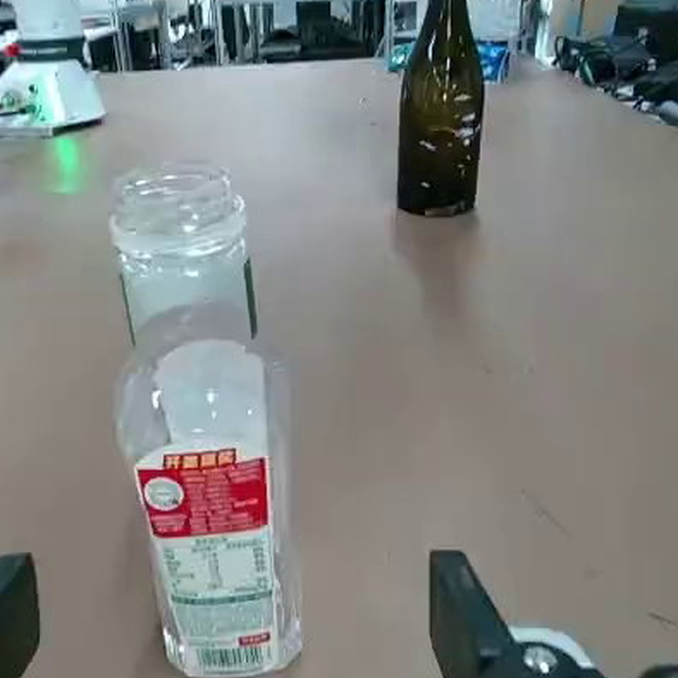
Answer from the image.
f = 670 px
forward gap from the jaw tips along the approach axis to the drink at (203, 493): 6.0 centimetres
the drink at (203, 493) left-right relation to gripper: Left
